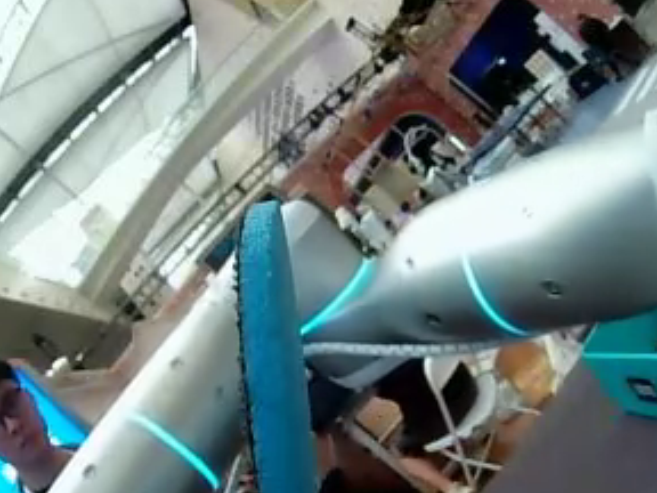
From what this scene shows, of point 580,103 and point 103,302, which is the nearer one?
point 580,103

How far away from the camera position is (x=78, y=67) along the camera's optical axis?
648.9 centimetres

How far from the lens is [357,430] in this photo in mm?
2413

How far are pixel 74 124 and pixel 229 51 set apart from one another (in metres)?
2.830

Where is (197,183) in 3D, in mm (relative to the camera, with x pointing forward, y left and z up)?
(8090, 2221, 1152)

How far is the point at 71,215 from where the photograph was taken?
23.968ft

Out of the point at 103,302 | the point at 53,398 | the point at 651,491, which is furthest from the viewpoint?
the point at 103,302

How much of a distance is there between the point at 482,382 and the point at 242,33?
7.436m

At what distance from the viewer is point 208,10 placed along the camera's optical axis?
25.298 feet

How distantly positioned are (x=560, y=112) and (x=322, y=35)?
13.045ft

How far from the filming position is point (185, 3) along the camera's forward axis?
771.0 centimetres

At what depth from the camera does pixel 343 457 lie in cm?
231.4

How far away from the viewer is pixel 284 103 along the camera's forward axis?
315.76 inches

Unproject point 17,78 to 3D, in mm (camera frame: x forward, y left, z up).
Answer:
(5587, 4283, 2733)

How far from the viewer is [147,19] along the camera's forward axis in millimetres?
7139

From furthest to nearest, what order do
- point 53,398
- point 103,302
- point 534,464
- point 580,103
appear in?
1. point 103,302
2. point 580,103
3. point 53,398
4. point 534,464

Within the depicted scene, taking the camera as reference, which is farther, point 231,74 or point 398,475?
point 231,74

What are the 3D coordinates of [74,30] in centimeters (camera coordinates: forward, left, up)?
(601.5, 362.7, 351.0)

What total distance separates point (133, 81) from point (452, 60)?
16.725ft

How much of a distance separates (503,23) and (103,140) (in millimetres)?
6445

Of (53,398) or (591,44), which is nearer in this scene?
(53,398)

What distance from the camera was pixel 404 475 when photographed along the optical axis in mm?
2239

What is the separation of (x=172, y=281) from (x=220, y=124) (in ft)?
8.979
